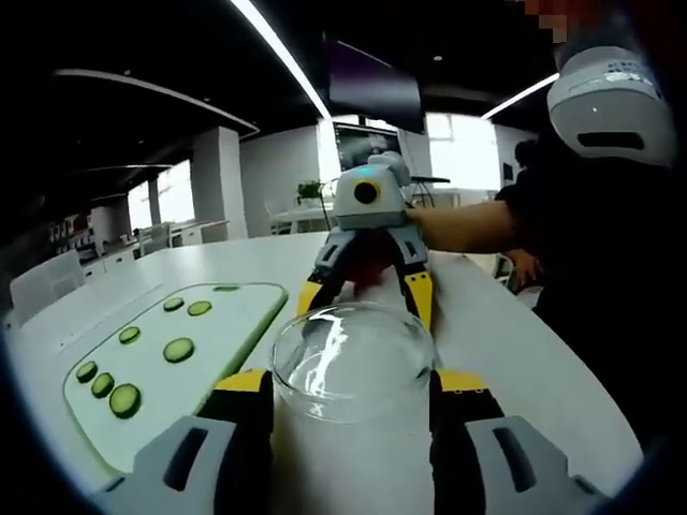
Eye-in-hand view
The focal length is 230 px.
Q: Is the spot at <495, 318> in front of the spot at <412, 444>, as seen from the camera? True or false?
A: false
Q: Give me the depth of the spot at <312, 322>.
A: approx. 0.161 meters
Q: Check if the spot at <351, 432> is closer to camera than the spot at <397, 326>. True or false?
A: true
